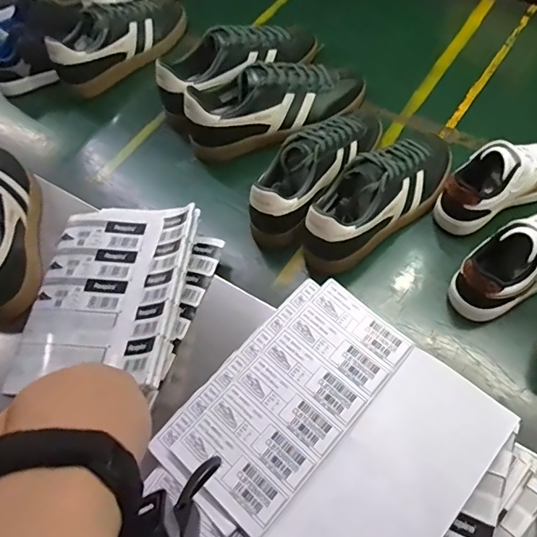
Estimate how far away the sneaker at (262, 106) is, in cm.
69.9
